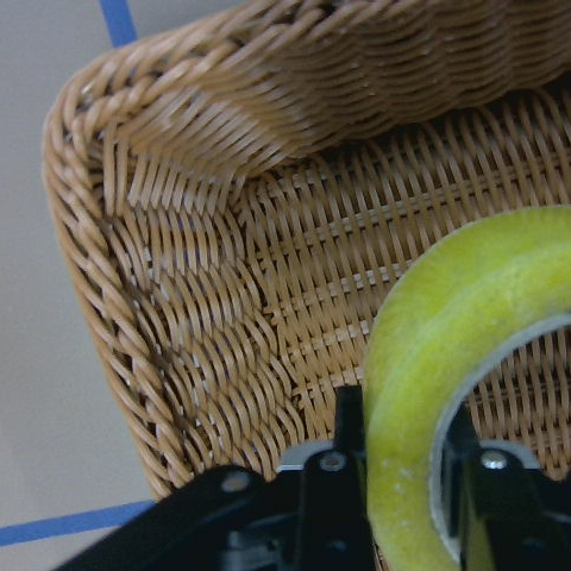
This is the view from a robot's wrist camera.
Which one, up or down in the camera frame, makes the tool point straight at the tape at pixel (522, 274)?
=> up
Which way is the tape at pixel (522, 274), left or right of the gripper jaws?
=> right
